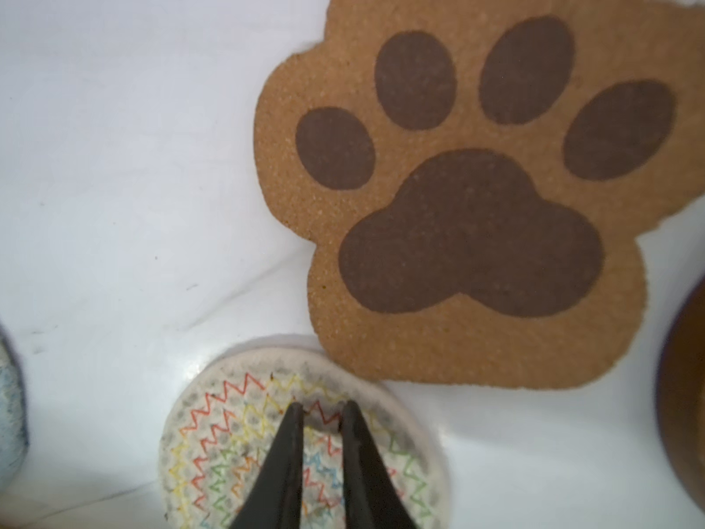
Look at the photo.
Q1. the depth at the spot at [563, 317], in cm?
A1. 8.8 cm.

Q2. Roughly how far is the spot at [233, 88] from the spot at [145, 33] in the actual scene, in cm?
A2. 3.3 cm.

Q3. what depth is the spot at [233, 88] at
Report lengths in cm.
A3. 8.5 cm.

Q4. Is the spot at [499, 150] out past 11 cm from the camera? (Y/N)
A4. N.

